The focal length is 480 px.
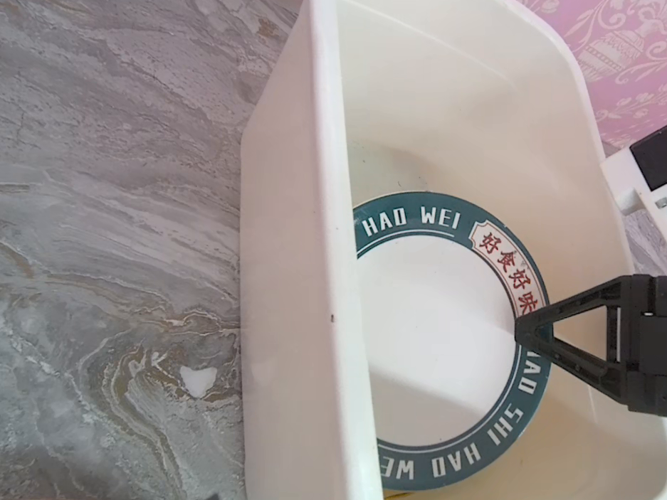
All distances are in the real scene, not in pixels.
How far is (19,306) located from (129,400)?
72 mm

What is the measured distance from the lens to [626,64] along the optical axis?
56.2 cm

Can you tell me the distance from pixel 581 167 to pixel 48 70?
0.363 metres

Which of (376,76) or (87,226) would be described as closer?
(87,226)

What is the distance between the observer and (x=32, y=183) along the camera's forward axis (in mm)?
333

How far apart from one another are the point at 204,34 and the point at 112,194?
0.491 ft

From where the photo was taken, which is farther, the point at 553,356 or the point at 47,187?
the point at 47,187

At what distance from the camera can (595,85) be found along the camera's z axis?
1.978ft

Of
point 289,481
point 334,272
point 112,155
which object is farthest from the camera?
point 112,155

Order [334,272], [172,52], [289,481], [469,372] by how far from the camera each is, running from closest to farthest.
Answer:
[334,272], [289,481], [469,372], [172,52]

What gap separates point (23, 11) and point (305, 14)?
21.9 centimetres

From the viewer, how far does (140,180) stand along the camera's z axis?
1.180ft

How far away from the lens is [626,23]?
19.87 inches

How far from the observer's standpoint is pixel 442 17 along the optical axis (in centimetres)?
31.3

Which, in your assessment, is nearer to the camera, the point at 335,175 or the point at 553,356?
the point at 335,175

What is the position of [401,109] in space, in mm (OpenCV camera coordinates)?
(60, -110, 402)

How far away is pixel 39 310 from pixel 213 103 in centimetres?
17.7

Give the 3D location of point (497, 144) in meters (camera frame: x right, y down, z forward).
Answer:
(0.145, -0.087, 0.400)

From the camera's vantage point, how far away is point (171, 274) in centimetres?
34.8

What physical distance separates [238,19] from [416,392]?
0.329m

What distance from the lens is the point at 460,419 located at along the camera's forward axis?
28.8 centimetres

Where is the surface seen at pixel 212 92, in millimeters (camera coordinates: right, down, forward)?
(-86, -113, 406)

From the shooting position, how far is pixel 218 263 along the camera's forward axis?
0.363 metres
